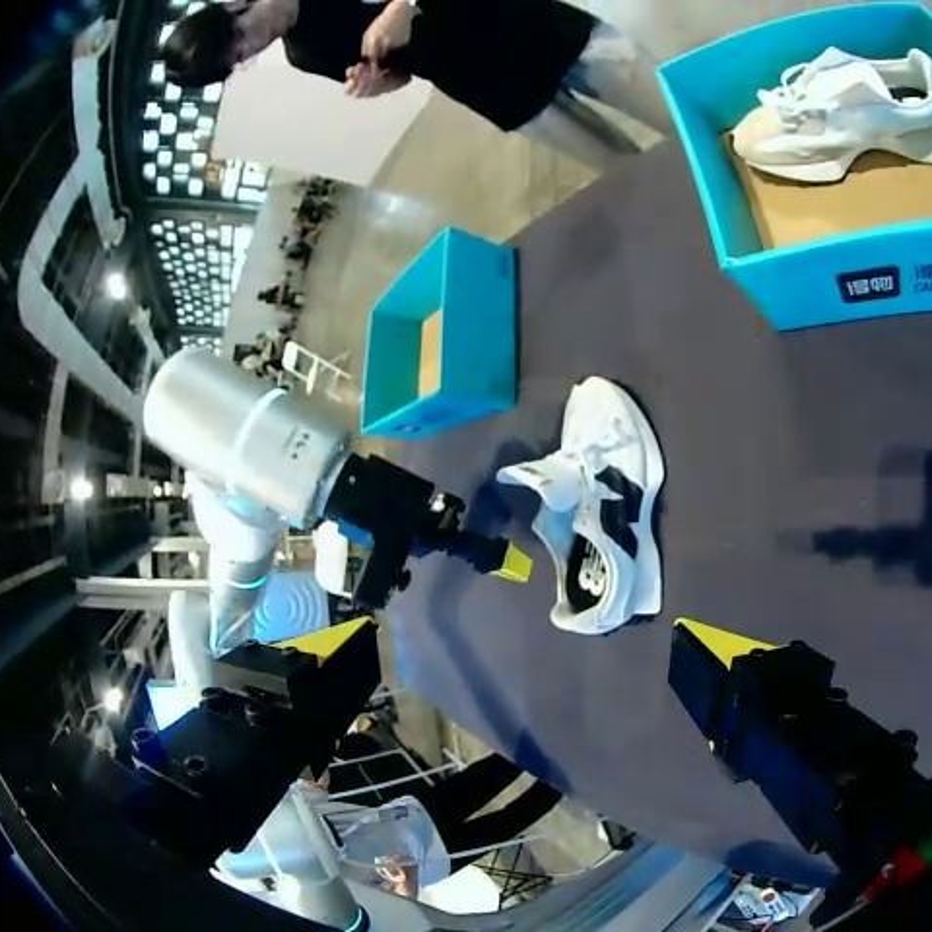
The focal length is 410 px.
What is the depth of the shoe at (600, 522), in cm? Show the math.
Physical span ≈ 22.6 cm
Opposite edges: (563, 421), (635, 613)
Span in the image = √((635 − 563)² + (613 − 421)²) = 205 px
Distance from the camera = focal length × physical span ÷ span in the image = 410 × 22.6 ÷ 205 = 45.2 cm
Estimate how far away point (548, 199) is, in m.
1.762
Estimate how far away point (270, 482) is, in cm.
26.9
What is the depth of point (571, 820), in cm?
148.4
